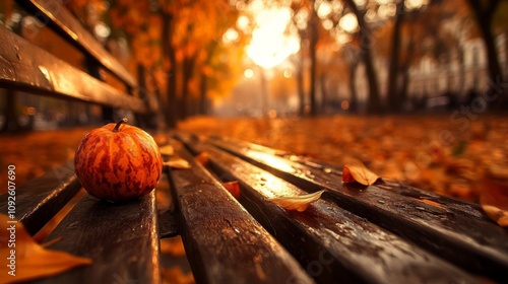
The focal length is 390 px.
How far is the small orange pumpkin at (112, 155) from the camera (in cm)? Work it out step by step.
Edge pixels: (74, 161), (162, 161)
Physical span ≈ 9.1 cm
Span in the image = 162 - 74 = 88 px
Distance = focal length * physical span / span in the image = 390 * 9.1 / 88 = 40.3 cm
